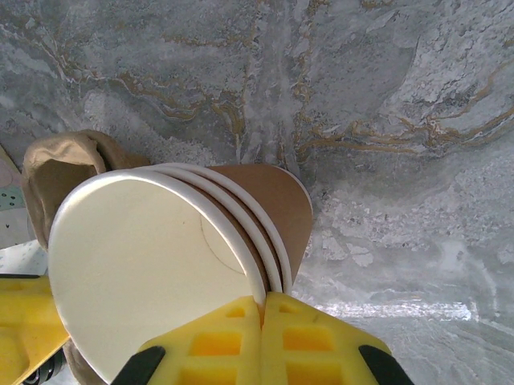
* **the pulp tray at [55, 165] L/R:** Left.
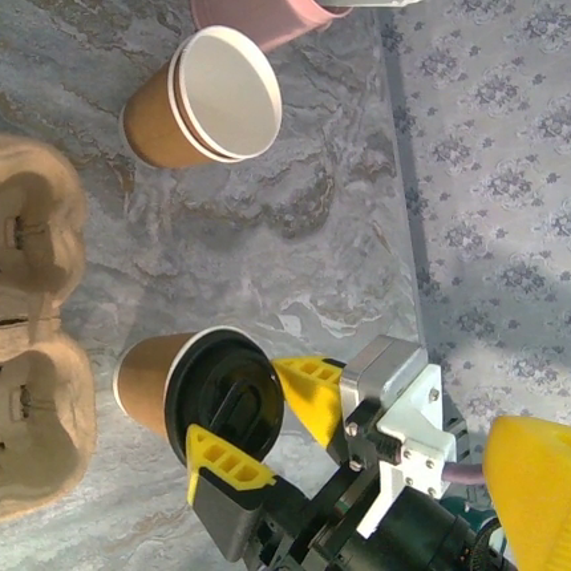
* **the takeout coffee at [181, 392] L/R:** Left.
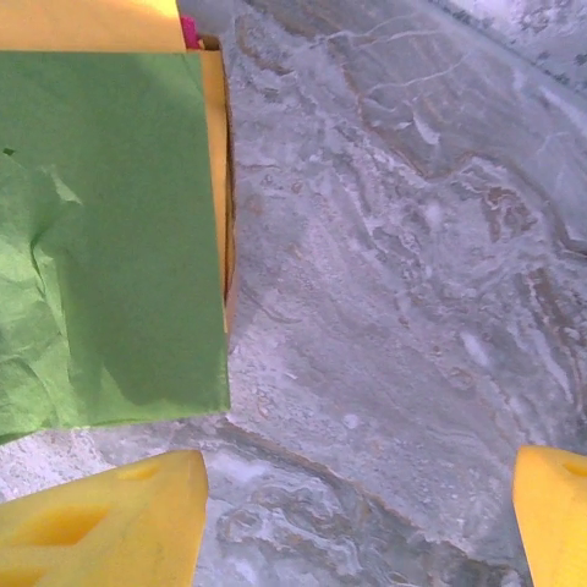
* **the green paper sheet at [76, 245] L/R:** Left.
